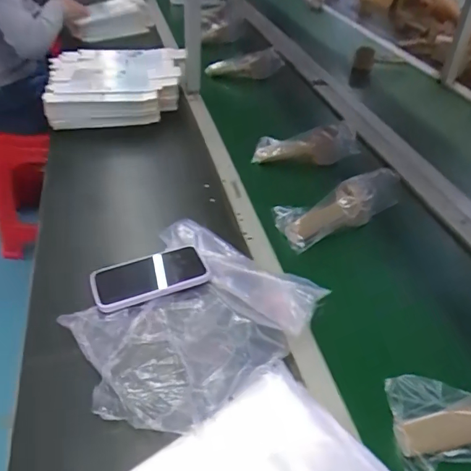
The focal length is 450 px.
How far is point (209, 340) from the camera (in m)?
0.52
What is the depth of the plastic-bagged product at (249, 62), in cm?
118.6
